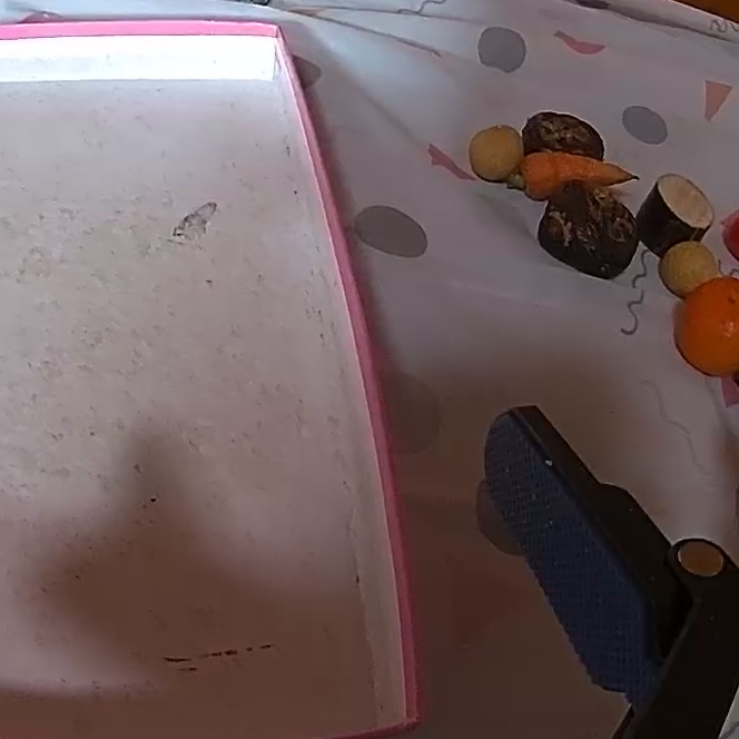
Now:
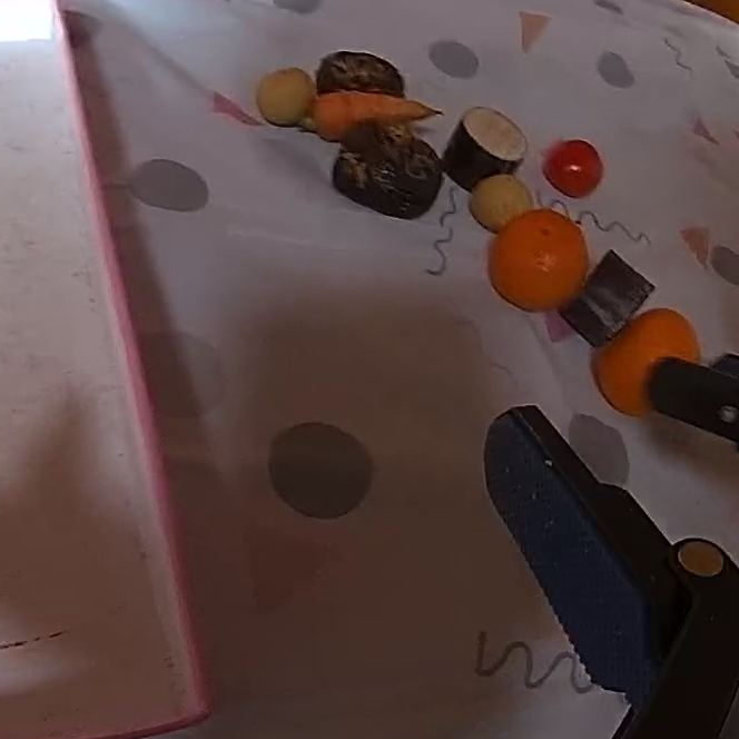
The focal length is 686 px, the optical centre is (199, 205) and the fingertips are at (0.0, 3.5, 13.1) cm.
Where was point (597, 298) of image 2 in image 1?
out of view
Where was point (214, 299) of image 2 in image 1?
[431, 344]
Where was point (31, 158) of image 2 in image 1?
[262, 196]
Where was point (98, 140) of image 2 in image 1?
[333, 185]
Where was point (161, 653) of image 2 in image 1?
[366, 670]
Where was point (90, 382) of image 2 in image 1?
[319, 413]
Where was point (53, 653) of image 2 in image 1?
[262, 664]
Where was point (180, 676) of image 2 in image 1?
[386, 691]
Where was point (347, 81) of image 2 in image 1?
[553, 142]
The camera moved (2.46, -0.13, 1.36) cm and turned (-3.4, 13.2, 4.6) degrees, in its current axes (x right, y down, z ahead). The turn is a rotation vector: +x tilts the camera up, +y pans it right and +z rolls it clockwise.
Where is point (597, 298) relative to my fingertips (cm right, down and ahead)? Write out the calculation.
Match in image 1: out of view, so can't triangulate
Depth ≈ 22.2 cm
Right of the camera ≈ 14.8 cm
Down from the camera ≈ 3.5 cm
From the fingertips = (right, down, depth) - fingertips = (14.8, 3.5, 22.2) - (0.0, 3.5, 13.1) = (14.8, 0.0, 9.1) cm
Between the fingers? no
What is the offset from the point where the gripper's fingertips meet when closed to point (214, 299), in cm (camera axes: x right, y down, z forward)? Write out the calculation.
Match in image 1: (431, 344)
Lens distortion: too large to triangulate
Depth ≈ 22.1 cm
Right of the camera = (x - centre x) × depth / focal length = (214 - 199) × 22.1 / 686 = 0.5 cm
Down from the camera = (y - centre y) × depth / focal length = (299 - 205) × 22.1 / 686 = 3.0 cm
From the fingertips = (right, down, depth) - fingertips = (0.5, 3.0, 22.1) - (0.0, 3.5, 13.1) = (0.5, -0.5, 9.0) cm
Between the fingers? no
